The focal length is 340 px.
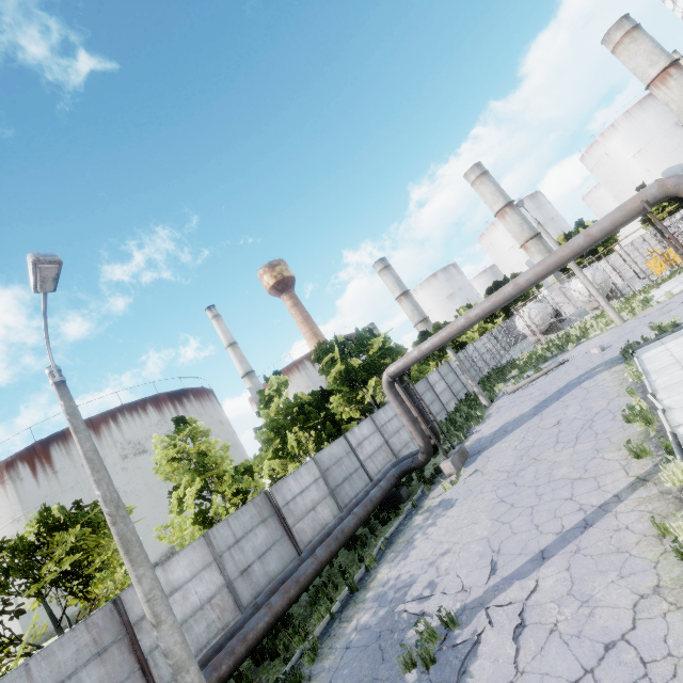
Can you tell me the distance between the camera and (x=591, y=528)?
6922mm

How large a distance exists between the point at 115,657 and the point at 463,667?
936 centimetres

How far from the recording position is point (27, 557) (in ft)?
37.5

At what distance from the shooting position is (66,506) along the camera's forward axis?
60.3 meters

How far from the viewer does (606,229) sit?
10.2 meters

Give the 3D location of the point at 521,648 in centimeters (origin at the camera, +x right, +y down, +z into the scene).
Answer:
(286, 487, 543)

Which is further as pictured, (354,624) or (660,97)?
(660,97)

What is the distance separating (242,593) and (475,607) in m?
8.73

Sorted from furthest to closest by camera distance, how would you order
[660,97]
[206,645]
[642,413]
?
[660,97] > [206,645] > [642,413]

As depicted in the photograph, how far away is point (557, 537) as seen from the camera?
23.9ft

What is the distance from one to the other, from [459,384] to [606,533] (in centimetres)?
2596

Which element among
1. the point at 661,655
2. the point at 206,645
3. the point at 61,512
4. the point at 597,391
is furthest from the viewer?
the point at 597,391

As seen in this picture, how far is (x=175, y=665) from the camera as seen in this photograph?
6336 mm

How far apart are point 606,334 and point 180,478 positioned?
25962mm

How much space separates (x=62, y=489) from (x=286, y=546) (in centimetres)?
6956

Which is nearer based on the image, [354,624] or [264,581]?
[354,624]

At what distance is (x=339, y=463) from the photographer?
17812mm

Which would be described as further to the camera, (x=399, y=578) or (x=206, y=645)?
(x=206, y=645)

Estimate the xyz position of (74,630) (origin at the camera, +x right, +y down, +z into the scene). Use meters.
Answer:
(-7.02, 7.58, 8.97)

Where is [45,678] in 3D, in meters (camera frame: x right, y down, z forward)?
(-7.19, 8.17, 8.29)

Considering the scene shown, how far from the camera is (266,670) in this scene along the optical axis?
362 inches

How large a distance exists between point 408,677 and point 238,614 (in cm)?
778

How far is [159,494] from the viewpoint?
216 feet
